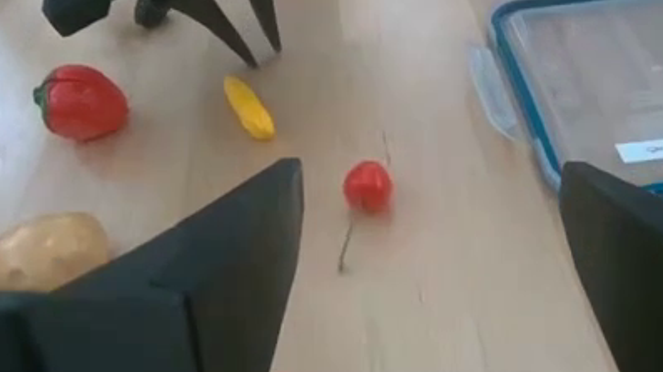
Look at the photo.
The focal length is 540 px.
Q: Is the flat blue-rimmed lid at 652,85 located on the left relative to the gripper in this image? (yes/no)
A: No.
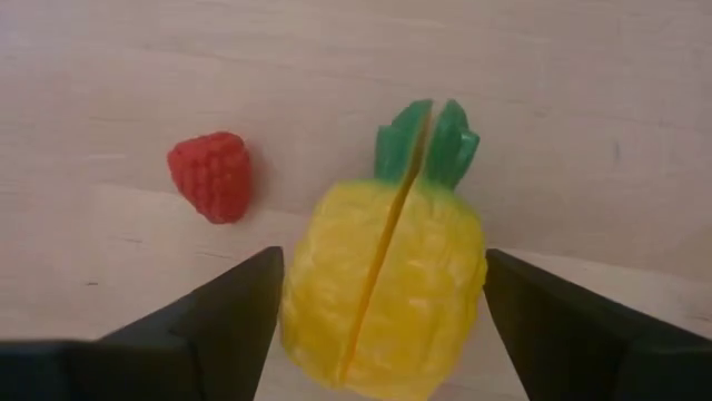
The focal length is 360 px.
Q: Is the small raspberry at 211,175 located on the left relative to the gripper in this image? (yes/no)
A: Yes.
